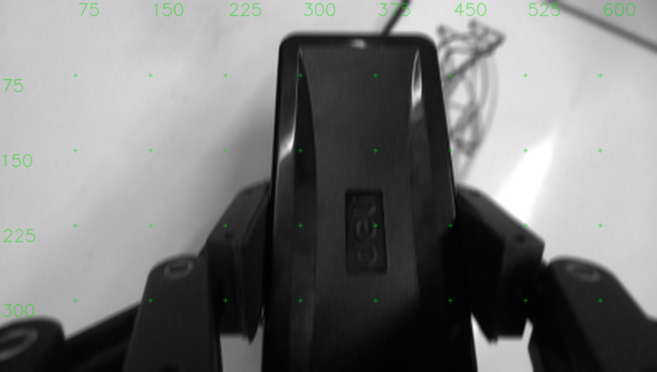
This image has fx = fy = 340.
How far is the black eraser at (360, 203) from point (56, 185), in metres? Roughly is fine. 0.14
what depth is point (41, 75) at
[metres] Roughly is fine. 0.15
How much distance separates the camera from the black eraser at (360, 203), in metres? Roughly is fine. 0.08
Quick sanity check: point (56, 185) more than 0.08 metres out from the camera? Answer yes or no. yes
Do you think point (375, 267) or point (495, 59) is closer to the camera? point (375, 267)
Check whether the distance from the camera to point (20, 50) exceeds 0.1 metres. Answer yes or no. yes
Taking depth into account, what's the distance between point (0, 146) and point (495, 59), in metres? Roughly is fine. 0.23
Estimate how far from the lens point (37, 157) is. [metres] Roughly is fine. 0.14
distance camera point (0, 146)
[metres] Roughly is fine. 0.14
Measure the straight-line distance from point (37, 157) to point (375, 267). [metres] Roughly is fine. 0.15
